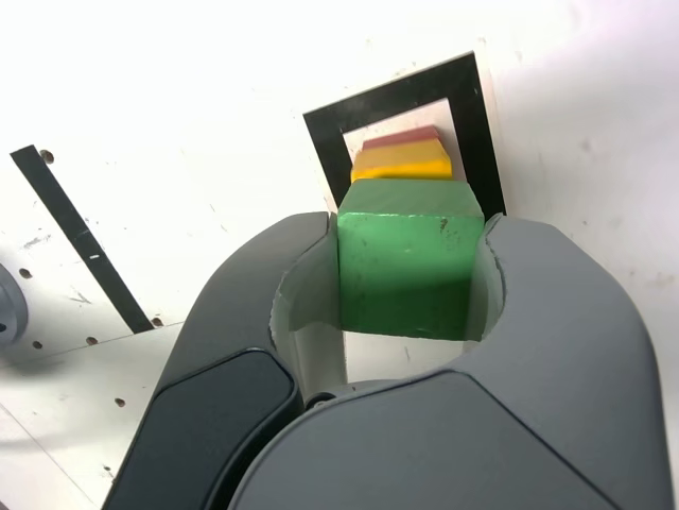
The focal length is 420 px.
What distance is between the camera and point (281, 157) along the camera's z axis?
0.250m

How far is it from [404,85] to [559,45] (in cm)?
8.0

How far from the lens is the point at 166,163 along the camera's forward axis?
258mm

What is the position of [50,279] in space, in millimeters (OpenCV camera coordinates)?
(-215, 18, 308)

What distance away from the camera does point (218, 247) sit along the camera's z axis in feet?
0.925

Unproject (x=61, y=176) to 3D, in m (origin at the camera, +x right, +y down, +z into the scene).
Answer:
(-0.181, -0.052, 0.270)

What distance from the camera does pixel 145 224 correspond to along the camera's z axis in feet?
0.917

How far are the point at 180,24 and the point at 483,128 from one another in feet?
0.574

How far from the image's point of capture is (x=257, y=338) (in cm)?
7.6

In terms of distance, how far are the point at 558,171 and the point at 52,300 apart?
0.366 metres

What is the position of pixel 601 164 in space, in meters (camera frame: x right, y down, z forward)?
(0.150, -0.052, 0.233)

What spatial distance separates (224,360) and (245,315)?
0.011 metres

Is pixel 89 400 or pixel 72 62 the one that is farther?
pixel 89 400

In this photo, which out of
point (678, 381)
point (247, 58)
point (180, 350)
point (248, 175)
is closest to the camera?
point (180, 350)

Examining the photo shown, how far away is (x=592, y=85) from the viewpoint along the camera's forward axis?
21.6 cm

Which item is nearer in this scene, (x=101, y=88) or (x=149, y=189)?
(x=101, y=88)

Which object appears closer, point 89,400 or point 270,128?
point 270,128

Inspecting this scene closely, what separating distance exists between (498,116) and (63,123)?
10.22 inches

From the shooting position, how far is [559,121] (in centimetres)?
22.5

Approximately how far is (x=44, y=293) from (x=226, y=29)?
0.798 ft

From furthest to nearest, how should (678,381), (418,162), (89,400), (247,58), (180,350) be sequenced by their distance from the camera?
(89,400) → (678,381) → (247,58) → (418,162) → (180,350)

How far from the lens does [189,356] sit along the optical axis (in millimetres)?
75

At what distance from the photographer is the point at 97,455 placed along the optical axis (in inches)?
15.73
